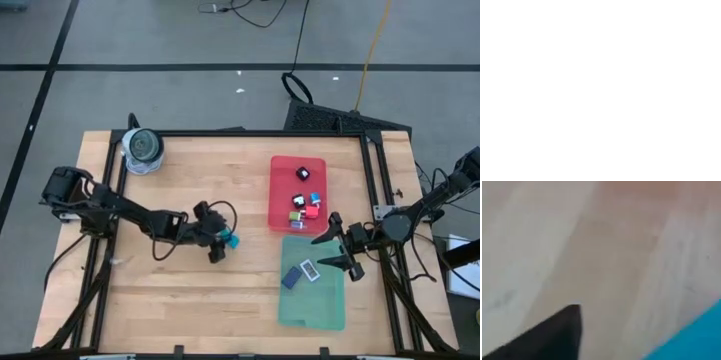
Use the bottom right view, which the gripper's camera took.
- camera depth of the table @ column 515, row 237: 18.3 cm
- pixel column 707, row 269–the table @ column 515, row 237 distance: 10.6 cm
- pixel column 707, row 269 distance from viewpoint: 15.8 cm
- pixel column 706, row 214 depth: 17.3 cm
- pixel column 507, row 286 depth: 17.0 cm
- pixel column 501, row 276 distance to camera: 17.3 cm
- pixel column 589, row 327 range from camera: 15.4 cm
